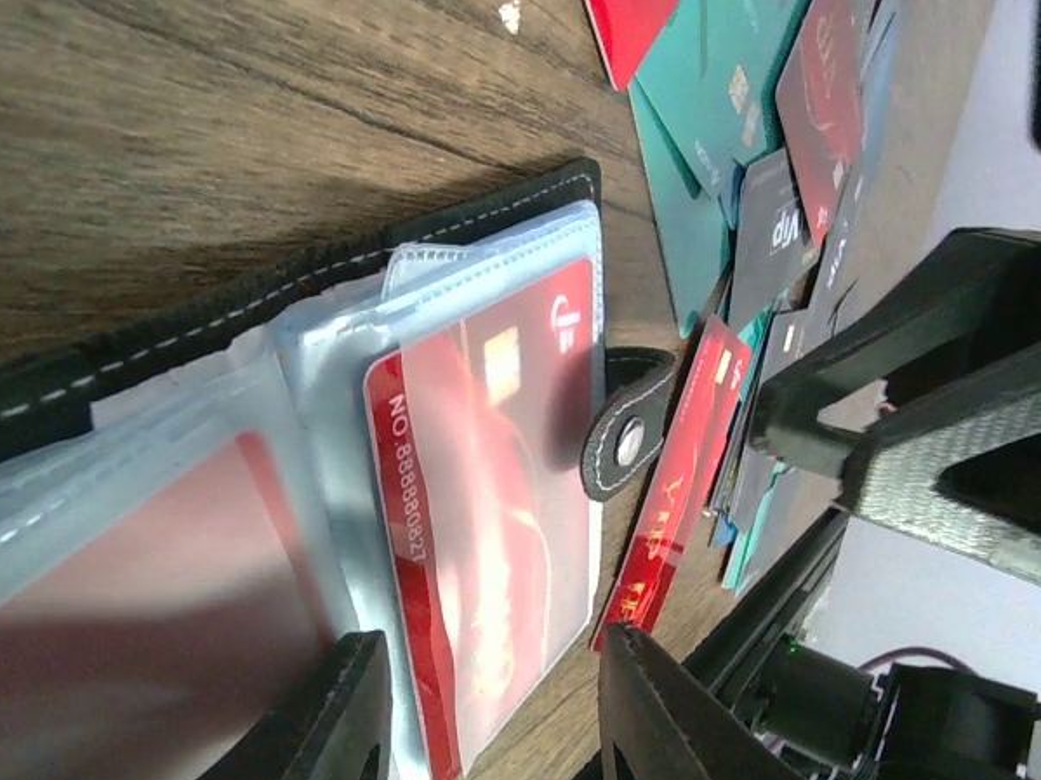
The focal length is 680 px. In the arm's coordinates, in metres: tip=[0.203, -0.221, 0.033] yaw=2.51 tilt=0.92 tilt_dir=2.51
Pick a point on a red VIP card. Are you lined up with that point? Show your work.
Red VIP card: pixel (819, 85)
Spot straight below the gripper: (419, 626)
Offset right in the image ≈ 0.198 m
Offset up in the image ≈ 0.077 m
Image right, in the arm's axes = (cos(yaw), sin(yaw)) = (cos(2.51), sin(2.51)) = (-0.807, 0.590)
Image up, in the arm's axes = (-sin(yaw), cos(yaw)) = (-0.590, -0.807)
Move = offset right × image right + offset up × image up = 0.198 × (-0.807, 0.590) + 0.077 × (-0.590, -0.807) = (-0.205, 0.055) m
New position = tip + move = (0.203, -0.221) + (-0.205, 0.055) = (-0.002, -0.166) m
Length of the move = √((-0.205)² + 0.055²) = 0.212 m
Lined up (within 0.02 m)? 0.212 ≥ 0.02, so no
